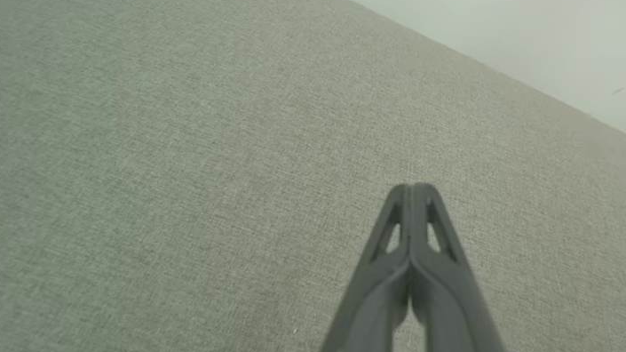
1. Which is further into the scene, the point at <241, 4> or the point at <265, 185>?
The point at <241, 4>
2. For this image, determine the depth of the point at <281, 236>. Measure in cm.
About 21.8 cm
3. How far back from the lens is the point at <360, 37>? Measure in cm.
About 37.9 cm
